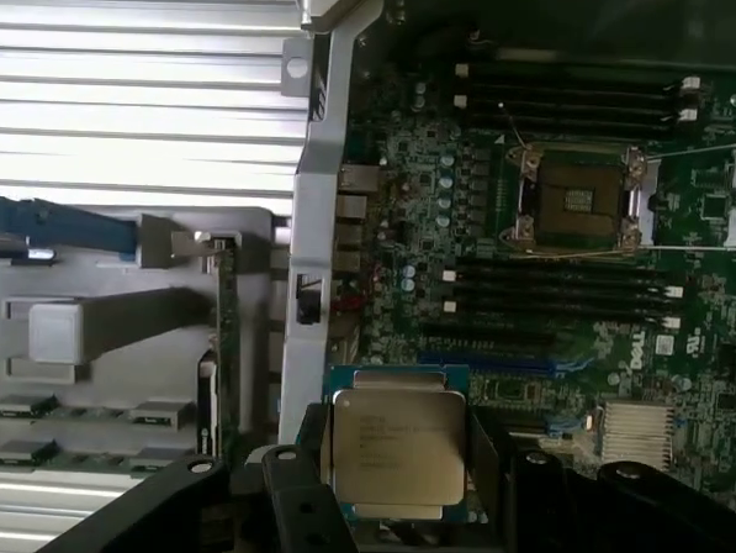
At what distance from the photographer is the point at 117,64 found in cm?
36.5

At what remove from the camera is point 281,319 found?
1.177 feet

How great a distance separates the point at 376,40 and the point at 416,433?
0.199m

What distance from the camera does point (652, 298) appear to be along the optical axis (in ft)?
1.090

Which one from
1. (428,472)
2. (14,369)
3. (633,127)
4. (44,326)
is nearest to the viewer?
(428,472)

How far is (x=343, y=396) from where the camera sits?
14.0 cm

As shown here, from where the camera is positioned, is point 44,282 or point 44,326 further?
point 44,282

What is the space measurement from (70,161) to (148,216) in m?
0.097

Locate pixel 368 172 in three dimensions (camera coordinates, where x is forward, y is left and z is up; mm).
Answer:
(314, 0, 67)

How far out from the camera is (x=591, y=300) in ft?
1.107

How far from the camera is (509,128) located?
0.337 meters

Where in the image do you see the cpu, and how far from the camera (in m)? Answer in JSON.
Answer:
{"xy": [401, 456], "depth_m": 0.138}

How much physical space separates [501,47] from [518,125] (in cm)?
5.2

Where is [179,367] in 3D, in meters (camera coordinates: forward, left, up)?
(0.359, 0.141, -0.068)

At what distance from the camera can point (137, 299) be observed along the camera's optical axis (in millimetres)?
290

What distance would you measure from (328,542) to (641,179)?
0.337 metres

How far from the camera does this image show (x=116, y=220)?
1.012 feet

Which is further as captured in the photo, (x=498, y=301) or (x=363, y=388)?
(x=498, y=301)
